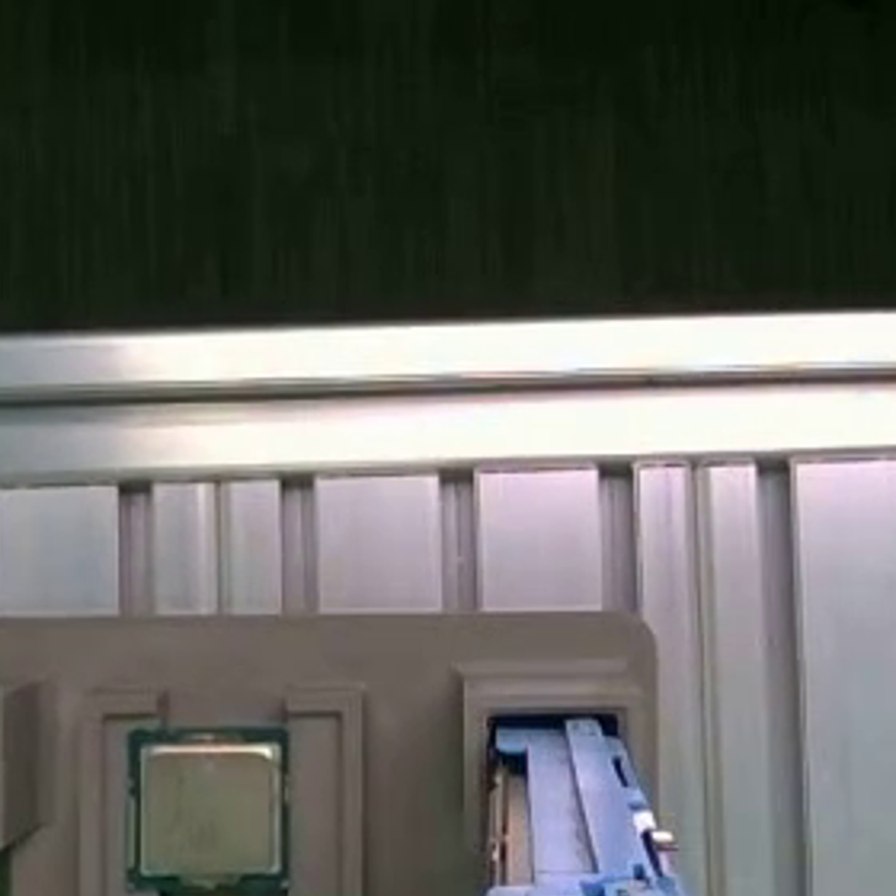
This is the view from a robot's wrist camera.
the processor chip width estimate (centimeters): 3.5
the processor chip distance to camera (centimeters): 28.9
